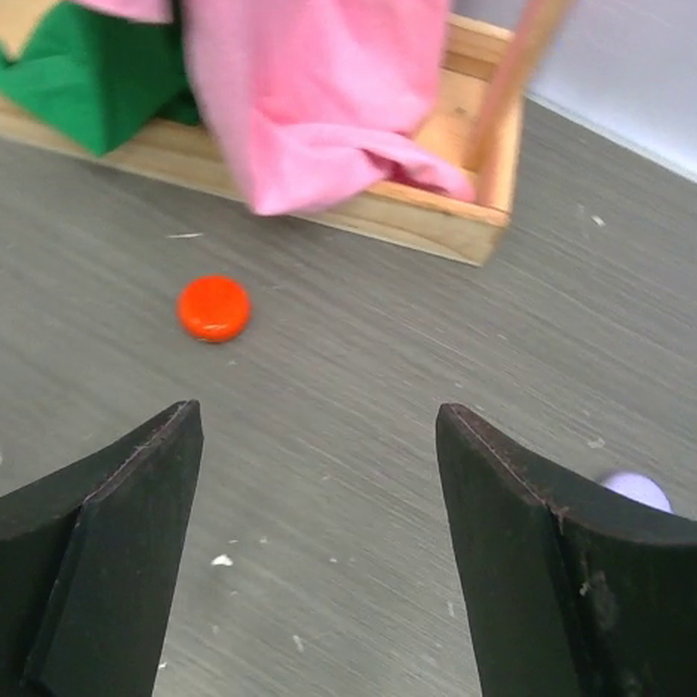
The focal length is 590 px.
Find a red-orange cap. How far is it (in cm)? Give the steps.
Location: (212, 308)
Edge pixels: (176, 308), (249, 308)
Span in pixels = 249 - 176 = 73 px
True span: about 5.0 cm
Distance = focal length * true span / span in pixels = 590 * 5.0 / 73 = 40.4 cm
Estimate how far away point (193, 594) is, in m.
0.342
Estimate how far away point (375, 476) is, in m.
0.388
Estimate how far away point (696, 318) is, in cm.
48.2
